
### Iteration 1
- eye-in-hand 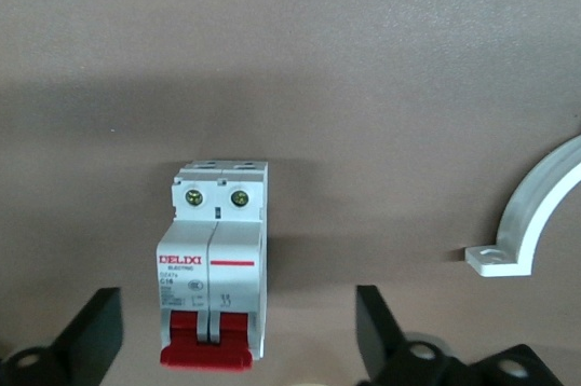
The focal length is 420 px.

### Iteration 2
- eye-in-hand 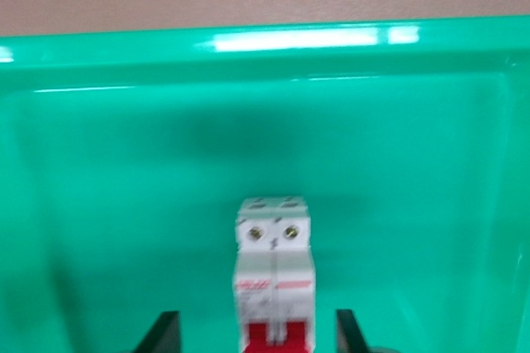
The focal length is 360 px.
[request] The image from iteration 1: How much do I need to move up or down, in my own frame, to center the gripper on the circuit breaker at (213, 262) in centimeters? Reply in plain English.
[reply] Measured in the wrist cam image, the circuit breaker at (213, 262)'s vertical distance from the end effector's aim line is 2.3 cm up.
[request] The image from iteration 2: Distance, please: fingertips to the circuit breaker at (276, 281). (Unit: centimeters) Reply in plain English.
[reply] The separation between the fingertips and the circuit breaker at (276, 281) measures 2.3 cm.
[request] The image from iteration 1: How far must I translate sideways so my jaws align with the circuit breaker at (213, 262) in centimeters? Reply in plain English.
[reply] The lateral move that lines the hand up with the circuit breaker at (213, 262) is 0.7 cm left.
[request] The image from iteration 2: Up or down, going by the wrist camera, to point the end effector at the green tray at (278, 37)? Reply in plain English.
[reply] To point right at the green tray at (278, 37), the image-frame shift for the gripper is up.
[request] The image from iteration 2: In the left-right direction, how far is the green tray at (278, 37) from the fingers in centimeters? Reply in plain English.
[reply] With respect to the gripper tips, the lateral displacement of the green tray at (278, 37) is 1.0 cm right.
